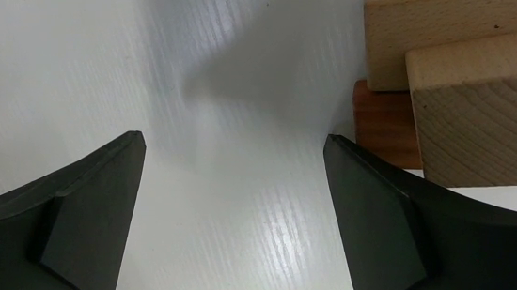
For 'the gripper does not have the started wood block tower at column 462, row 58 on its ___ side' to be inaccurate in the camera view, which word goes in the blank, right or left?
Right.
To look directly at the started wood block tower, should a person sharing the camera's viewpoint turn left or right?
Right.
